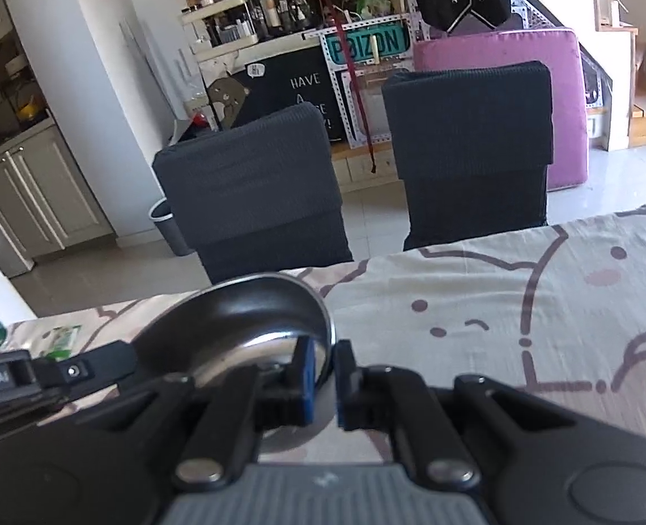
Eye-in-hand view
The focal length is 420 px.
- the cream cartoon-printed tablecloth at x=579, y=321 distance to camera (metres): 0.40
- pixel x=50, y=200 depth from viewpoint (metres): 2.24
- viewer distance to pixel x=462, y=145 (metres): 0.91
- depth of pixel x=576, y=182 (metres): 1.79
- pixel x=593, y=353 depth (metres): 0.37
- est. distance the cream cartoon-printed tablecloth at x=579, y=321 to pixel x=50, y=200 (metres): 2.75
